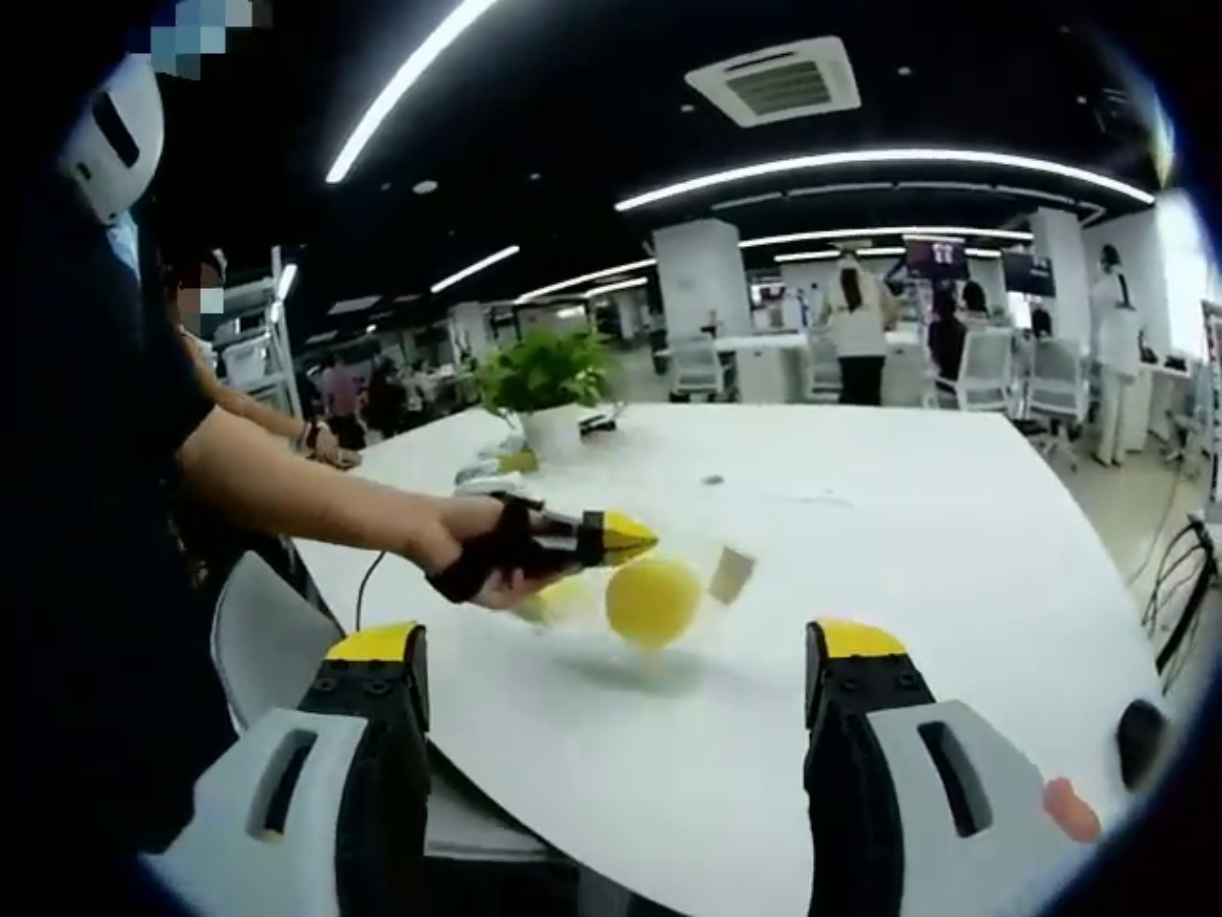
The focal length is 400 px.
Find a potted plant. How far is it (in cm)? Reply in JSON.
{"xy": [541, 381], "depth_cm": 87.3}
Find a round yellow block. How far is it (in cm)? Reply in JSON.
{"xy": [655, 591], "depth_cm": 30.4}
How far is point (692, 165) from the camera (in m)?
3.16
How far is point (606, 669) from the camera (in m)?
0.34
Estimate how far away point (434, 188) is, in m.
2.77
